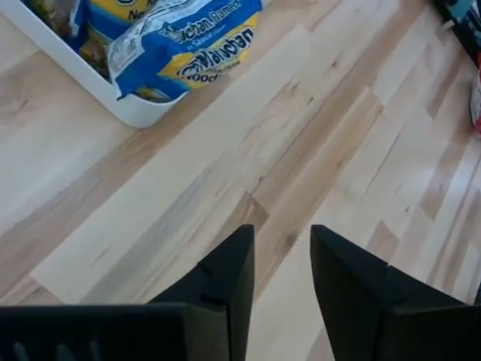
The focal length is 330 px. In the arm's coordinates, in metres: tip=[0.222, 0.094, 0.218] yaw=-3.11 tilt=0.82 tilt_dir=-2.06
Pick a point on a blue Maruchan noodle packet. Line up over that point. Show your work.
Blue Maruchan noodle packet: at (183, 45)
Going straight down, the gripper lands at: (150, 277)
Gap right in the image ≈ -0.020 m (as if seen from straight overhead; perspective puts the point's pixel right of the landing spot)
Gap up in the image ≈ 0.140 m
Image right, in the arm's axes = (cos(yaw), sin(yaw)) = (cos(-3.11), sin(-3.11)) = (-1.000, -0.032)
Image up, in the arm's axes = (-sin(yaw), cos(yaw)) = (0.032, -1.000)
Move = gap right · image right + gap up · image up = -0.020 · (-1.000, -0.032) + 0.140 · (0.032, -1.000) = (0.024, -0.139) m
Target = tip + move = (0.222, 0.094) + (0.024, -0.139) = (0.246, -0.045) m
Length of the move = √(0.024² + (-0.139)²) = 0.141 m
Lined up before moving (within 0.02 m)? 0.141 ≥ 0.02, so no
